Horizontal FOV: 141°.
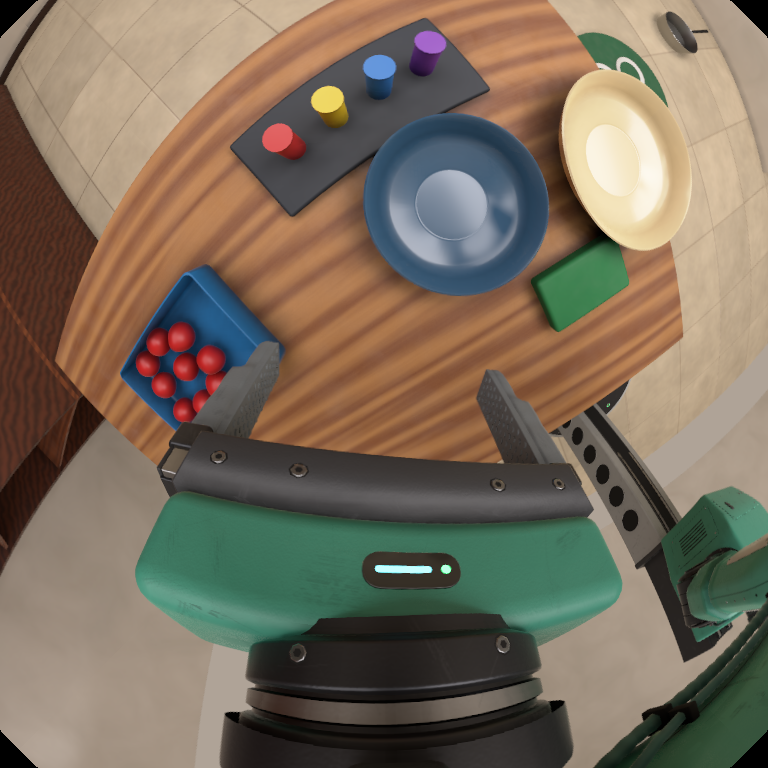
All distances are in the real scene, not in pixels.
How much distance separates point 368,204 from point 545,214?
181 millimetres

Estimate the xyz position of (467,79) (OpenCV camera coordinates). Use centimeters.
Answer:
(8.9, -32.3, 20.9)

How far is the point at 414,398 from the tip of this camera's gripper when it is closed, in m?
0.275

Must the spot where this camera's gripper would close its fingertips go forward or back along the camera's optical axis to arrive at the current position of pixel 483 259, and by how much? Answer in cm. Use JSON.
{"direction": "forward", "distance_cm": 15.3}

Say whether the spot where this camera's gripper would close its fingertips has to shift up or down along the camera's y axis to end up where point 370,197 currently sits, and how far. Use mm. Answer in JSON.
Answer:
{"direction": "up", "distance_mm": 170}

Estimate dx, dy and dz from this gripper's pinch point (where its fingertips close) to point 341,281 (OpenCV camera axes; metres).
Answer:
(-0.049, -0.112, 0.181)

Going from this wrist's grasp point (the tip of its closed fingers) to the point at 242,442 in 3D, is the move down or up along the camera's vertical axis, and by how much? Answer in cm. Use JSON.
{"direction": "down", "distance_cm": 2.2}

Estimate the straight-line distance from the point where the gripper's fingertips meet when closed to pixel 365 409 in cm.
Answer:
28.3

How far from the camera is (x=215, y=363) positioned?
0.357 m

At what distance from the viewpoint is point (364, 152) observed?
259 millimetres

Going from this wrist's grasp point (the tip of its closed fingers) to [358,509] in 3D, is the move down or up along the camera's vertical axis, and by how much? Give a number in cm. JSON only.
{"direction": "down", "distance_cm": 3.4}

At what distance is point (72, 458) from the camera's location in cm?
94.5

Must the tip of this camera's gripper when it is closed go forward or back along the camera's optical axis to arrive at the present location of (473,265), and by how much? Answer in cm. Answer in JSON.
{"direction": "forward", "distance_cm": 15.6}

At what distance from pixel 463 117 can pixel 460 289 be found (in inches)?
7.09

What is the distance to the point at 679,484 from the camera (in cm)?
196.9

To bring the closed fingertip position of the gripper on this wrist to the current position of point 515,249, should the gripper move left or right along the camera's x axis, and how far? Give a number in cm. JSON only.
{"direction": "right", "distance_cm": 14.5}

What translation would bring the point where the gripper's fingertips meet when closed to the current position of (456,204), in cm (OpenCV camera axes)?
(7.9, -18.8, 12.9)

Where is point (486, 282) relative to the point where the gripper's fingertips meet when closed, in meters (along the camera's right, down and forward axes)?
(0.110, -0.101, 0.143)

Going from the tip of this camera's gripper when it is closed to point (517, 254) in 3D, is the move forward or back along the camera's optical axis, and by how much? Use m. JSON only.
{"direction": "forward", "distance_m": 0.132}

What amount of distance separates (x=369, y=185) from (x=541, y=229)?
0.592 ft
